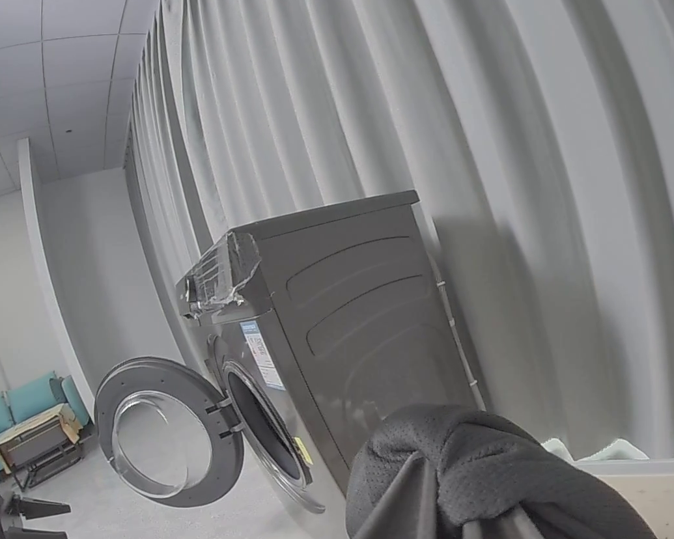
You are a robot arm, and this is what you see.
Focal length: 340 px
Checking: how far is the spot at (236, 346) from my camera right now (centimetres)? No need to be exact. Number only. 60
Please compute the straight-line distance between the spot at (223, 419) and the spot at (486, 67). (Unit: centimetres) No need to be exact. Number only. 107
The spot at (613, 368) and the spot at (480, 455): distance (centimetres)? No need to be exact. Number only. 83
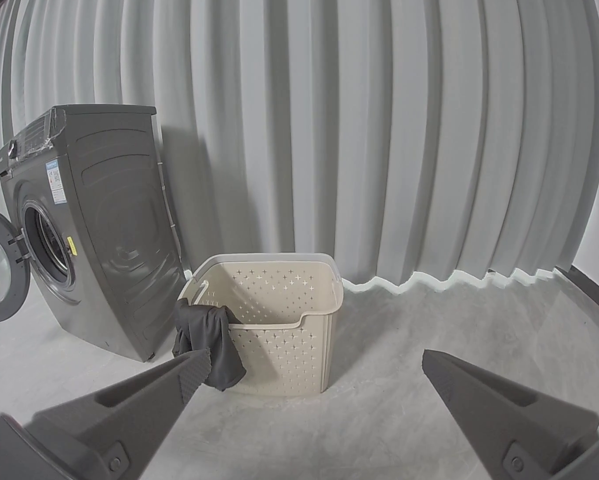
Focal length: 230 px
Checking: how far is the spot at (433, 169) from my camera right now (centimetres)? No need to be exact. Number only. 85
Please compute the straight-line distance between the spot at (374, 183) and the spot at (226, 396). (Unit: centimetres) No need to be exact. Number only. 92
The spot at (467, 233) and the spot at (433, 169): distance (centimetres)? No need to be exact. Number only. 38
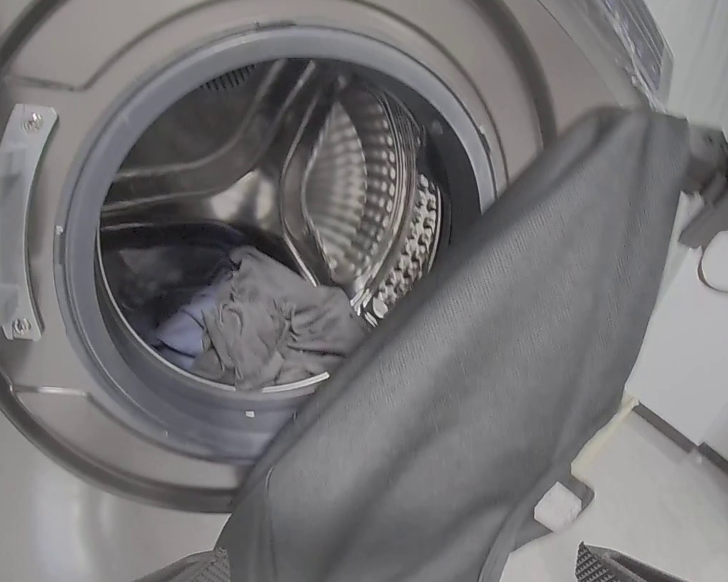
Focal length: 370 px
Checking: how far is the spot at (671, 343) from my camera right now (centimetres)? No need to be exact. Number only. 177
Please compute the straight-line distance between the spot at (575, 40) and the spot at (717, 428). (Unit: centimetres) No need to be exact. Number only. 250
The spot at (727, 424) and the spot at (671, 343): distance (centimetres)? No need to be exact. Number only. 61
